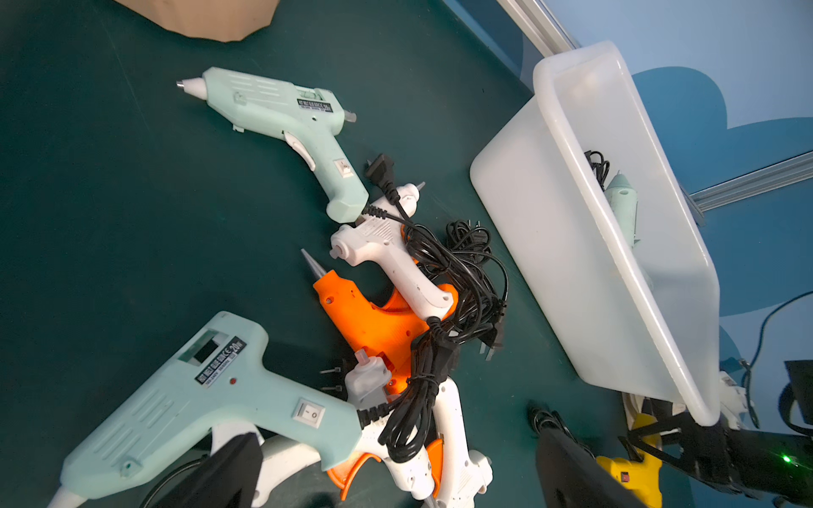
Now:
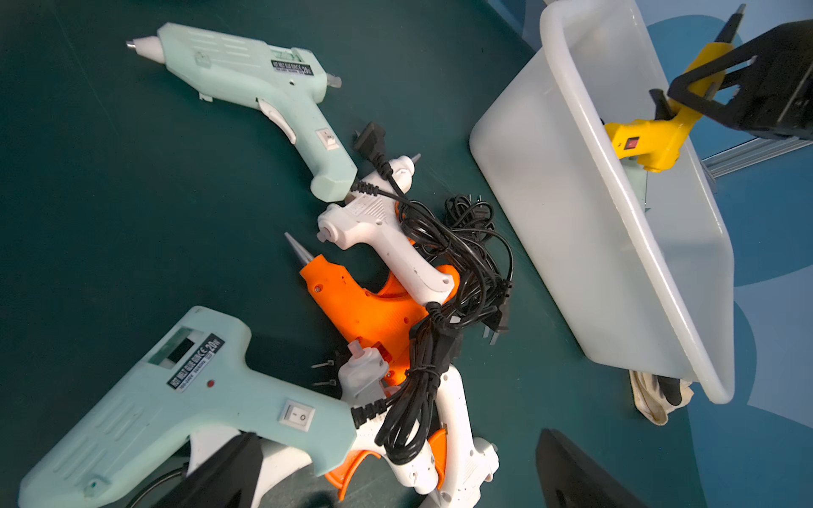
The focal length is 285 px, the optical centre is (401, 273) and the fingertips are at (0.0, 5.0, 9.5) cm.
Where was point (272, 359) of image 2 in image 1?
[286, 363]
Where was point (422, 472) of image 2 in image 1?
[420, 477]
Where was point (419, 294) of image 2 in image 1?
[421, 309]
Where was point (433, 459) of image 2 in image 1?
[430, 465]
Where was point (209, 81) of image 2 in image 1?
[243, 115]
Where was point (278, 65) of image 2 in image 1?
[303, 103]
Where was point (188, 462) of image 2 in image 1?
[207, 454]
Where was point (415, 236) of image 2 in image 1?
[418, 257]
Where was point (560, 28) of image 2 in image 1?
[551, 82]
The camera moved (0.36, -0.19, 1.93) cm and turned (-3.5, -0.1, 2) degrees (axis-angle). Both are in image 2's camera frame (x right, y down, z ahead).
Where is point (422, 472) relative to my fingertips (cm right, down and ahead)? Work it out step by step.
In image 1: (420, 477)
Lens distortion: small
Corrected for the turn = (420, 477) rotated by (3.5, 0.1, -2) degrees = (426, 451)
Shift in y = 451 - 472 = -21 px
Pixels from centre = 451 - 273 = 178 px
Depth = (focal length * move down - pixels from centre * move ahead) / shift = (285 * (-0.19) - 178 * 1.93) / (-21) = (-54.15 - 343.54) / (-21) = -397.69 / (-21) = 18.9 cm
Right of the camera: about 1.5 cm
Down from the camera: about 12.3 cm
From the fingertips = (right, down, depth) - fingertips = (1.5, 12.3, 18.9) - (0.0, 5.0, 9.5) = (1.5, 7.3, 9.4) cm
Between the fingers? no
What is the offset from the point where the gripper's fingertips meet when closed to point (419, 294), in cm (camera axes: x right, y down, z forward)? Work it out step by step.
In image 1: (421, 309)
Lens distortion: small
Corrected for the turn = (421, 309) rotated by (3.5, 0.1, -2) degrees = (422, 291)
Shift in x = 422 - 419 = 3 px, too small to triangulate
Estimated depth: about 19.2 cm
Right of the camera = (x - centre x) * depth / focal length = (419 - 401) * 19.2 / 285 = 1.2 cm
Down from the camera = (y - centre y) * depth / focal length = (294 - 273) * 19.2 / 285 = 1.4 cm
From the fingertips = (right, down, depth) - fingertips = (1.2, 1.4, 19.2) - (0.0, 5.0, 9.5) = (1.2, -3.6, 9.7) cm
Between the fingers? no
